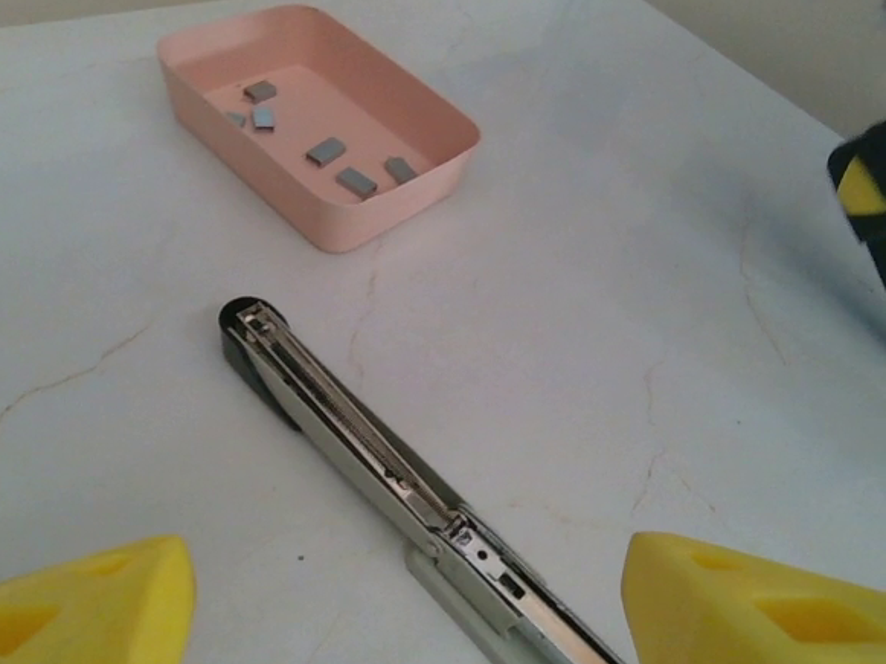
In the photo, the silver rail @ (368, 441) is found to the left of the gripper.
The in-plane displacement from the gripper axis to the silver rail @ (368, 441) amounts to 0.016 meters to the left and 0.076 meters down.
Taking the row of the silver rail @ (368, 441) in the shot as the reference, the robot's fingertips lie below it.
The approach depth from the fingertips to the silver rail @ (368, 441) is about 0.141 meters.
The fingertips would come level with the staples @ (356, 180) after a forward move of 0.315 meters.
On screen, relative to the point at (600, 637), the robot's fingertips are higher.
